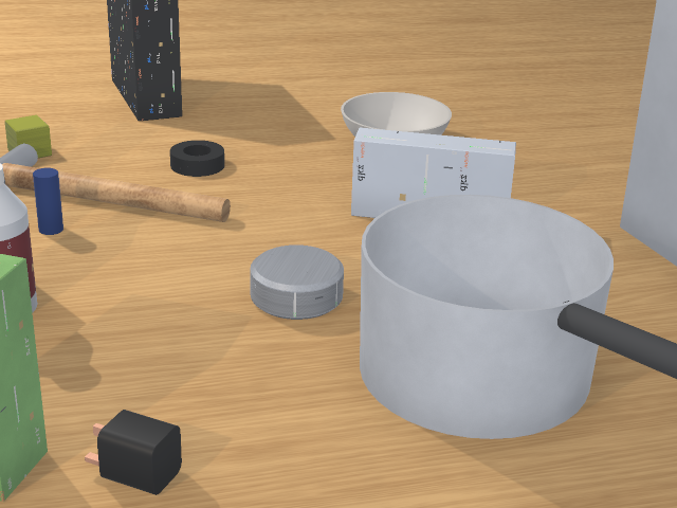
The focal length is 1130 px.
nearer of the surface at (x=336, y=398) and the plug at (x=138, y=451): the plug at (x=138, y=451)
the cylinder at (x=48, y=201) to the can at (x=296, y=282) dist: 28.8 cm
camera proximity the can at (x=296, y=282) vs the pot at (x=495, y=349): the pot
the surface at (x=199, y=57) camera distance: 165.0 cm
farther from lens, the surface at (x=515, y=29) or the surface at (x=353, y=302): the surface at (x=515, y=29)
